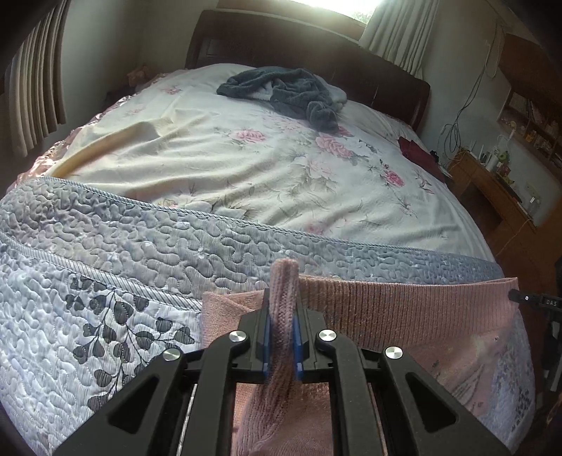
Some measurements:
distance camera the grey quilted bedspread at pixel 105,245
Answer in meters. Number only. 0.241
If I'm looking through this camera, how far away is the pink knitted garment at pixel 403,309 (meters)? Number only. 0.147
Depth estimate for the floral sheet at pixel 245,158, please. Answer in meters. Number only. 0.498
